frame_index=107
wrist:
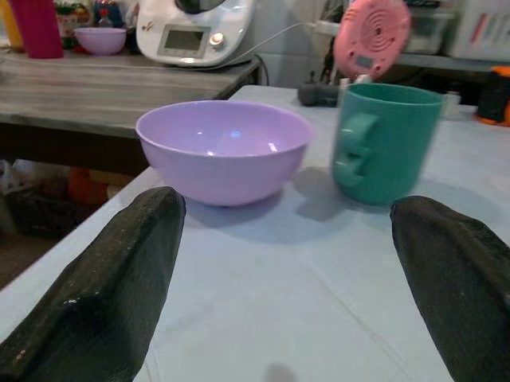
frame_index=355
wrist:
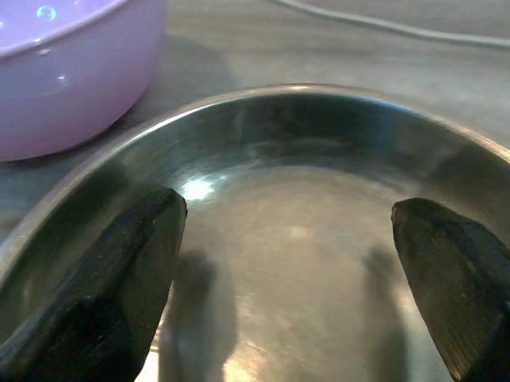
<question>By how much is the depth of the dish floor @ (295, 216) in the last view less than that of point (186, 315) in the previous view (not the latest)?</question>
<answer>5.1 cm</answer>
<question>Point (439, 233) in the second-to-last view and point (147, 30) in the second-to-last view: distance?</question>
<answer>89.1 cm</answer>
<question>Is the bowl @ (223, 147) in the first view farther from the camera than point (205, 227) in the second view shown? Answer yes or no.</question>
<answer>yes</answer>
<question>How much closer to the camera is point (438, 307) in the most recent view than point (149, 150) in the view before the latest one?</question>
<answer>16.2 cm</answer>
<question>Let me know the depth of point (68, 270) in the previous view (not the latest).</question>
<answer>6.1 cm</answer>
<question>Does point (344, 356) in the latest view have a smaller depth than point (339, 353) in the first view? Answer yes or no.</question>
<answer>yes</answer>
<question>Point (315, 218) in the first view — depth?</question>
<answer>26.0 cm</answer>
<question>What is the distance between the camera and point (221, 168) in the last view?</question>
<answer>12.7 cm</answer>
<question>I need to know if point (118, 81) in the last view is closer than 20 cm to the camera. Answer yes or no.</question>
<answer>yes</answer>
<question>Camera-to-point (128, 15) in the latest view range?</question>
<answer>10.7 cm</answer>
